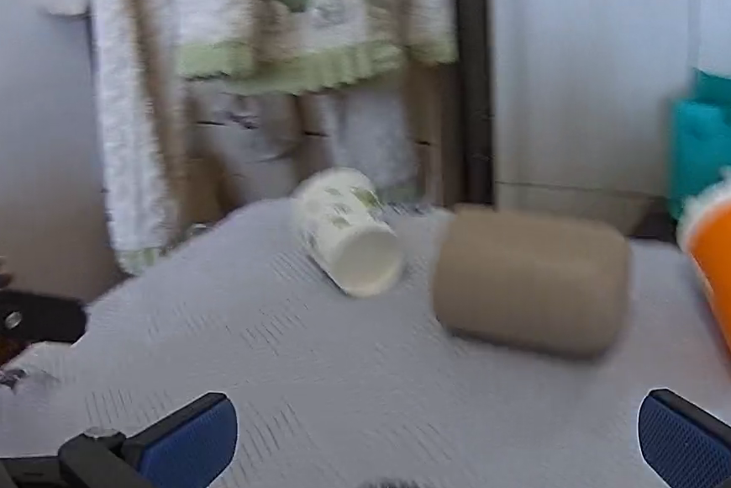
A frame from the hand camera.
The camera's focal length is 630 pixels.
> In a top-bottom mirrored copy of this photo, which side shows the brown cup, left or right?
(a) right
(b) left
(a)
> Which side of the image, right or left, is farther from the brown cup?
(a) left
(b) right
(a)
